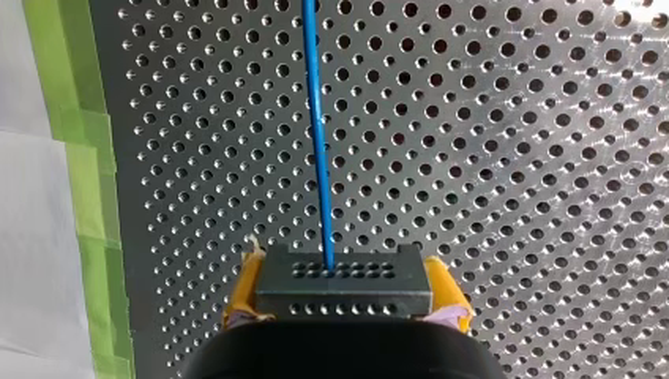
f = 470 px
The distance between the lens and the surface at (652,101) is 28.7 centimeters.
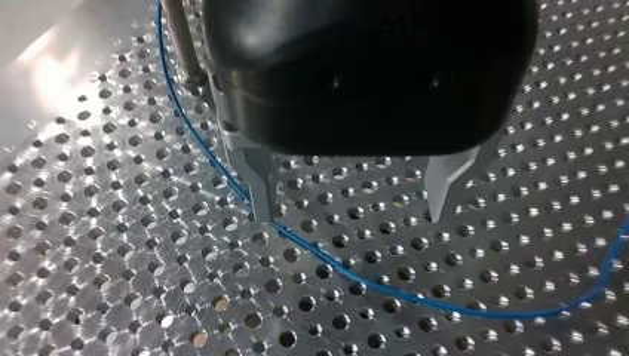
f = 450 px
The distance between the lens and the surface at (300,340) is 22.8 centimeters.
